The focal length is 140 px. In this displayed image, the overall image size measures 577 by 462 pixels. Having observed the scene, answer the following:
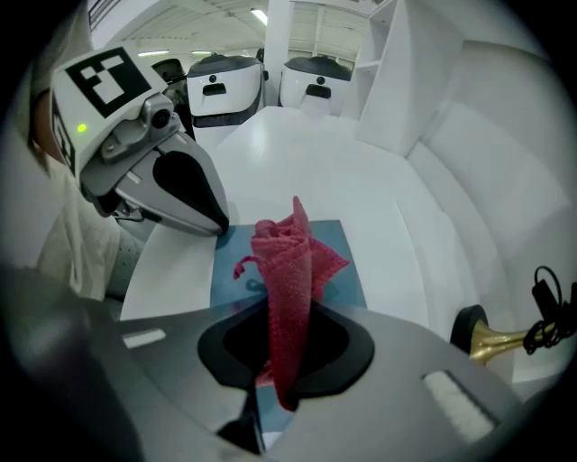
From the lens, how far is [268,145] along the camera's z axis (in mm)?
271

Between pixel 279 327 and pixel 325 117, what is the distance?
26.57 inches

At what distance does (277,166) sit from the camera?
0.23 meters

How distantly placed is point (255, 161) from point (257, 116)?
1.039 feet

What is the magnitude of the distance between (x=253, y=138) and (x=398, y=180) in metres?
0.36

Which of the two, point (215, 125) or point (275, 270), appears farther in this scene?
point (215, 125)

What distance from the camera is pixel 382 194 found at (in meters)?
0.23

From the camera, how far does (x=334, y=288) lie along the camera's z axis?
0.12m

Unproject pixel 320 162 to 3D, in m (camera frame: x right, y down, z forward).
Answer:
(0.059, -0.131, 0.254)

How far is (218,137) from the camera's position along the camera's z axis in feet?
2.71

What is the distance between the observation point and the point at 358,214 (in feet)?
0.63

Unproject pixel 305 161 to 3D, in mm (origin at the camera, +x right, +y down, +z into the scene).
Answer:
(28, -132, 250)

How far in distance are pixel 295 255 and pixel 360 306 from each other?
0.319ft

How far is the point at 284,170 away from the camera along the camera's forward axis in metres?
0.23

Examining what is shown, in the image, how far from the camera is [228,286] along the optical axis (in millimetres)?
115

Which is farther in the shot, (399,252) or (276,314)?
(399,252)

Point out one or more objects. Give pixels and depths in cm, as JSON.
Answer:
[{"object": "blue notebook", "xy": [343, 273], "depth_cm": 13.4}]
